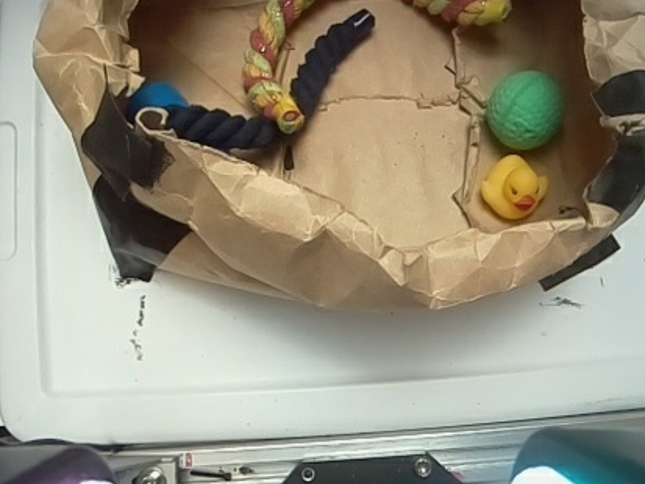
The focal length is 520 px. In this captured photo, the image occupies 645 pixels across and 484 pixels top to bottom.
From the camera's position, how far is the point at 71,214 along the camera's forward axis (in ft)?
1.007

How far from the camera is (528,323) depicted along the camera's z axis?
317 millimetres

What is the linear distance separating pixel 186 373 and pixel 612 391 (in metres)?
0.261

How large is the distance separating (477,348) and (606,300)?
0.090 meters

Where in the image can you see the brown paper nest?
(342, 250)

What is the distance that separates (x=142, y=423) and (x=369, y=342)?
143 mm

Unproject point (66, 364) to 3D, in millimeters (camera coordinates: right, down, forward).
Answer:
(-152, 72, 291)

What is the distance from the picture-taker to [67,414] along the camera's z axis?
0.934 ft

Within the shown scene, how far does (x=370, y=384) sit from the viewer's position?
302mm

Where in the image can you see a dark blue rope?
[320, 67]

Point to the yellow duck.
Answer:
(511, 188)

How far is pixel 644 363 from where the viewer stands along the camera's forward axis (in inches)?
12.43

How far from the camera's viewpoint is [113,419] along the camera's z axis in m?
0.287

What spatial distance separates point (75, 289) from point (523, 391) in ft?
0.912

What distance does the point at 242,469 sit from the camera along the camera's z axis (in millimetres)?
292

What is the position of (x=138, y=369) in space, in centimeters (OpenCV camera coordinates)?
(-10.9, 7.4, 29.4)

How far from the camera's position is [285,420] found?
0.295 metres

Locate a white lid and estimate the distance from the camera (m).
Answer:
[372, 350], 0.307 m

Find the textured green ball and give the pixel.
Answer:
[523, 110]
